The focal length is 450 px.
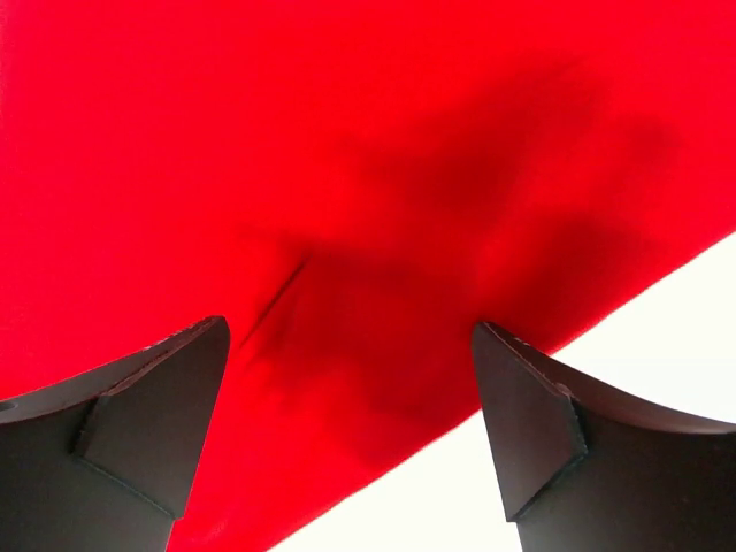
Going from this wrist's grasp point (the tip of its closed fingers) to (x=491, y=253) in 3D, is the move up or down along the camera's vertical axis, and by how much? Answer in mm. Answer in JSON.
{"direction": "up", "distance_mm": 26}

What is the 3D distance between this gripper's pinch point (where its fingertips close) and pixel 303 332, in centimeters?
3.1

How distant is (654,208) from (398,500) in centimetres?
17.0

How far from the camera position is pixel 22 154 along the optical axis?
16.4cm

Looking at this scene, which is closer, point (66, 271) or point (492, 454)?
point (492, 454)

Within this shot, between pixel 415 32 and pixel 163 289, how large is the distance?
0.433 ft

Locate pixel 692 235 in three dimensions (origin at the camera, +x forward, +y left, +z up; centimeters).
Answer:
(12.5, -9.1, 1.3)

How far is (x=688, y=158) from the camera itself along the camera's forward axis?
0.385 feet

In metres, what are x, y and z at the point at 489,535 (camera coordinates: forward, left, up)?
(0.215, -0.058, -0.122)

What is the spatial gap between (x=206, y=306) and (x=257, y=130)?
0.07 m

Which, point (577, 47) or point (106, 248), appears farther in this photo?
point (106, 248)

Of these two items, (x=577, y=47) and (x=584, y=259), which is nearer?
(x=577, y=47)

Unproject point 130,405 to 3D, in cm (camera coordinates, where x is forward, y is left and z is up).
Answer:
(8.9, 4.8, -2.4)

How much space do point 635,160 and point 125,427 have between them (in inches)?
5.46

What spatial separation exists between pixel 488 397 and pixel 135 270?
0.467 feet

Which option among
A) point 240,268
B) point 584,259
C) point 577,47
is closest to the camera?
point 577,47

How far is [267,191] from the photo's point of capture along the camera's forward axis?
15.1cm

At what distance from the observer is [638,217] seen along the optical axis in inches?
4.99

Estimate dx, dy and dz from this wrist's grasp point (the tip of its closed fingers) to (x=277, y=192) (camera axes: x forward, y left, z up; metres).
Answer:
(0.001, 0.024, 0.047)

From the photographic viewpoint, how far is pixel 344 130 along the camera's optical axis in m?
0.14

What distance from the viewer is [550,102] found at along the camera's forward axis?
0.12 meters

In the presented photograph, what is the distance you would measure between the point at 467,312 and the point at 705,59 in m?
0.09

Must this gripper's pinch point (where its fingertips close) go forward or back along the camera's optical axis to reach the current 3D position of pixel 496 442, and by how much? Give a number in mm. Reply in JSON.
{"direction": "back", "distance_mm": 26}

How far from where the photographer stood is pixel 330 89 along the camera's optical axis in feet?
0.43

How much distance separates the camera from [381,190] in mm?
141

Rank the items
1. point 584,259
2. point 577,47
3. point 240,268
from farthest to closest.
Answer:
point 240,268, point 584,259, point 577,47

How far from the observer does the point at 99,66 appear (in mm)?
143
